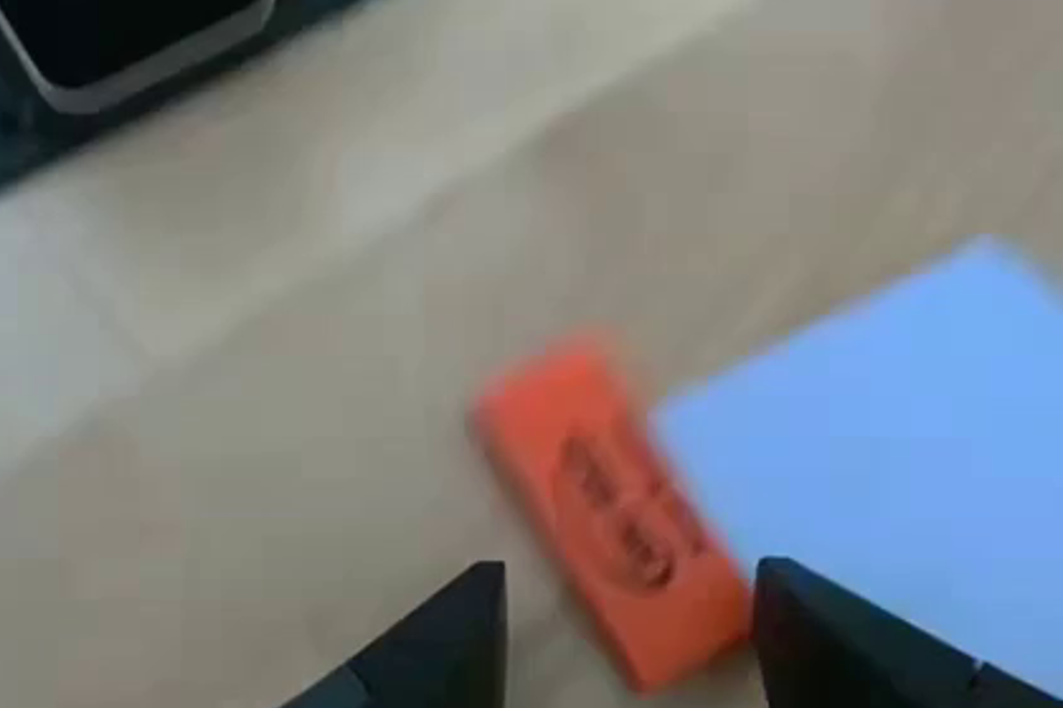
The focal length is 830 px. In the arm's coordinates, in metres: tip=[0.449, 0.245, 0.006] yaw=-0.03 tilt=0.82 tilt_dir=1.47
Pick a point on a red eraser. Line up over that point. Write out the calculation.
Red eraser: pixel (597, 539)
Spot straight below the gripper: (626, 594)
Offset right in the image ≈ -0.004 m
Offset up in the image ≈ 0.008 m
Image right, in the arm's axes = (cos(yaw), sin(yaw)) = (cos(-0.03), sin(-0.03)) = (1.000, -0.030)
Image up, in the arm's axes = (-sin(yaw), cos(yaw)) = (0.030, 1.000)
Move = offset right × image right + offset up × image up = -0.004 × (1.000, -0.030) + 0.008 × (0.030, 1.000) = (-0.004, 0.008) m
New position = tip + move = (0.449, 0.245) + (-0.004, 0.008) = (0.445, 0.253) m
Length of the move = √((-0.004)² + 0.008²) = 0.009 m
Lined up before the move (within 0.02 m)? 0.009 < 0.02, so yes
